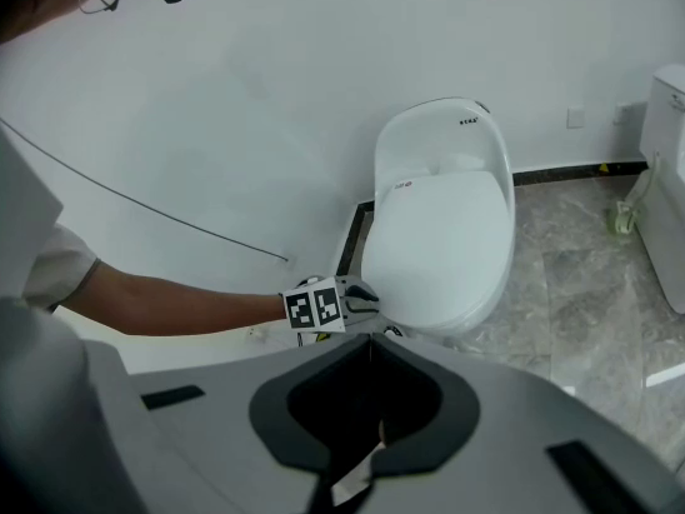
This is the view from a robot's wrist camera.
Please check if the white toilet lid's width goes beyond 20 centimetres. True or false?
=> True
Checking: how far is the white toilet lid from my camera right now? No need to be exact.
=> About 42 centimetres
